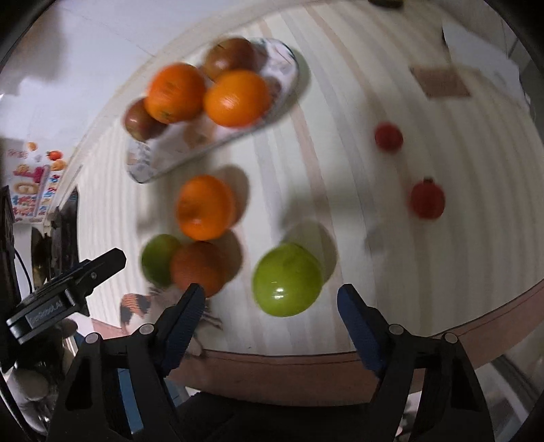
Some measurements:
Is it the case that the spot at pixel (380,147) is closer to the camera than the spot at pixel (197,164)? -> yes
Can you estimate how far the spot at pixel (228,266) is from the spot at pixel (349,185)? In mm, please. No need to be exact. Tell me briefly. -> ~140 mm
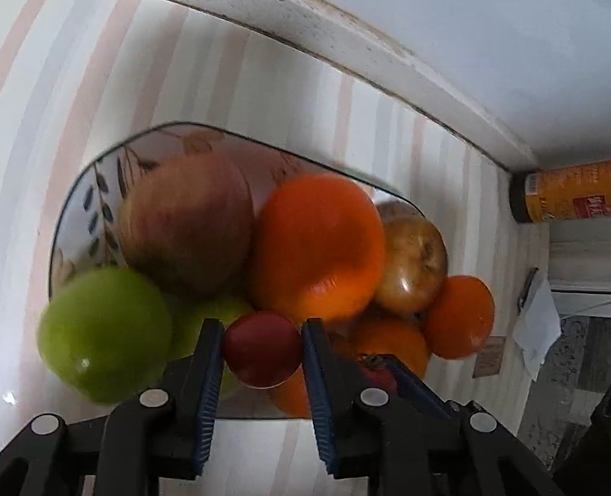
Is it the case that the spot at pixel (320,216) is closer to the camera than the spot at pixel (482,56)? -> yes
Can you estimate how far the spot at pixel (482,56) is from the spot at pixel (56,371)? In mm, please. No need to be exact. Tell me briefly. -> ~325 mm
